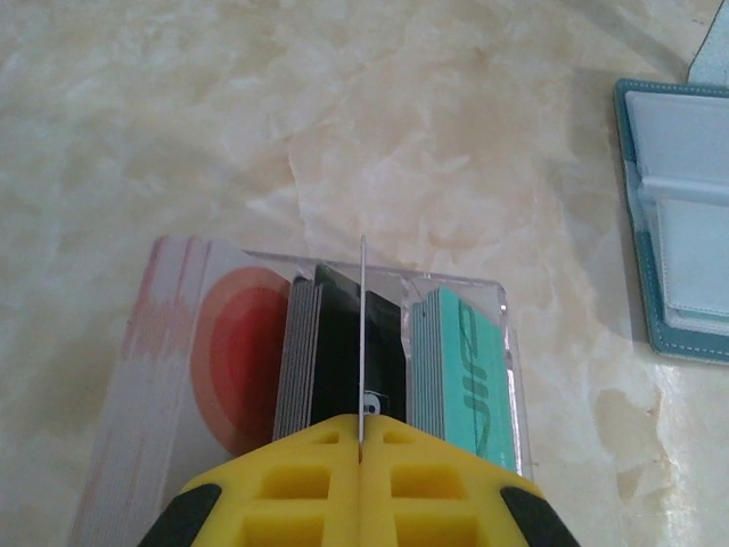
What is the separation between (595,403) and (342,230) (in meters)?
0.129

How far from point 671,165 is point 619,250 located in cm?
5.4

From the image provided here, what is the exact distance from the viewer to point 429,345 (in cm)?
13.3

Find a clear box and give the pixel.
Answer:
[507, 341]

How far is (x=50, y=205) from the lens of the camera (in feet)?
0.716

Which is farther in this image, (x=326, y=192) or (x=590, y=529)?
(x=326, y=192)

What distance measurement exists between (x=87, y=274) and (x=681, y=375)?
259 millimetres

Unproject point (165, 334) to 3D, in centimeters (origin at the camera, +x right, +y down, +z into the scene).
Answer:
(-4.5, 1.4, 10.6)

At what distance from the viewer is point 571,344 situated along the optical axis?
7.33 inches

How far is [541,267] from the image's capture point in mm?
202

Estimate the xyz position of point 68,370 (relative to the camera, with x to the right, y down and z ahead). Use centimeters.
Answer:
(-11.8, 3.8, 18.2)

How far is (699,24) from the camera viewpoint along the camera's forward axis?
277 mm

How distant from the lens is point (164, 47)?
10.63 inches

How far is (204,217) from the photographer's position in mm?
215

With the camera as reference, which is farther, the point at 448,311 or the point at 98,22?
the point at 98,22

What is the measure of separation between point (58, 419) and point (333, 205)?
0.478 ft

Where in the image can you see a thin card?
(361, 331)

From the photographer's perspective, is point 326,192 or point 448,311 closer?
point 448,311

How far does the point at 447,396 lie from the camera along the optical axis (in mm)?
127
